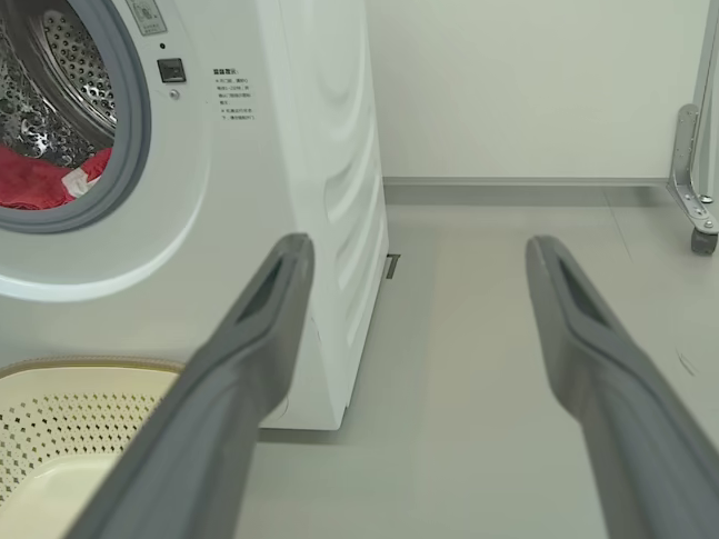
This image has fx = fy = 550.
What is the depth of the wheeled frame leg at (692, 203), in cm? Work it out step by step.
Real size ≈ 26.4 cm
Edges: (677, 114), (702, 254)
Size in pixels = sqrt((702 - 677)^2 + (254 - 114)^2) = 142 px
Depth = focal length * real size / size in pixels = 550 * 26.4 / 142 = 102.3 cm
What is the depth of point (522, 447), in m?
0.657
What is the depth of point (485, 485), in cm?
61.4
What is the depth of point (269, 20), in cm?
43.8
